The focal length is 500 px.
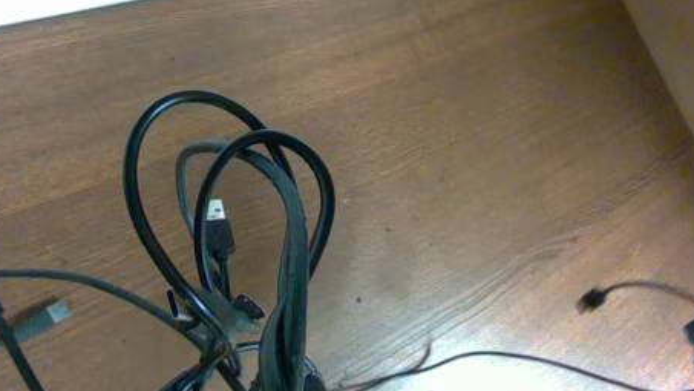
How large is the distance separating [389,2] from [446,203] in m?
0.248

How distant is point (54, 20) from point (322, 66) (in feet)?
0.835

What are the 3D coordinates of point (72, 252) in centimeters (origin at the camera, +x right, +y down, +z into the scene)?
(-21.1, 4.3, 36.2)

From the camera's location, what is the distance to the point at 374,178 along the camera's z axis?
523mm

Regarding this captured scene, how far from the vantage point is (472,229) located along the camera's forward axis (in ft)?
1.873

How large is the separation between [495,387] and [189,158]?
38.7 cm

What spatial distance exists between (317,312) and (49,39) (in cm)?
32.9

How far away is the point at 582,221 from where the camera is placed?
26.31 inches

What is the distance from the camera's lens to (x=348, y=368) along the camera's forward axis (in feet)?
1.470

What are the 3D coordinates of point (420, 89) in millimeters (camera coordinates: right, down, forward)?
(83, -121, 592)

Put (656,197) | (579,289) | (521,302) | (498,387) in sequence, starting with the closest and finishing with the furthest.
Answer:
(498,387), (521,302), (579,289), (656,197)

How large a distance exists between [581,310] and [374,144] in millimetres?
330

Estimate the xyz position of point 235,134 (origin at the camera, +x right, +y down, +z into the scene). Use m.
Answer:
(-0.105, -0.057, 0.460)

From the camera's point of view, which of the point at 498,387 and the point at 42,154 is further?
the point at 498,387

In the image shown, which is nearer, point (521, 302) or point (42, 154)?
point (42, 154)

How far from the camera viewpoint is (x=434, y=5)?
0.646 metres

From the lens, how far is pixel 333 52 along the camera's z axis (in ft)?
1.787

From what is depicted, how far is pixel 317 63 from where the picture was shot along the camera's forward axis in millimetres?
530

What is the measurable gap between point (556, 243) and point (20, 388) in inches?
22.90

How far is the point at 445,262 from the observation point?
0.538 metres

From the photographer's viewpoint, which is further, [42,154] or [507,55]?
[507,55]

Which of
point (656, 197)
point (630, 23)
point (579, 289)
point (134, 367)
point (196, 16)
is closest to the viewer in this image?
point (134, 367)

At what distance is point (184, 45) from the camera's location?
1.510ft
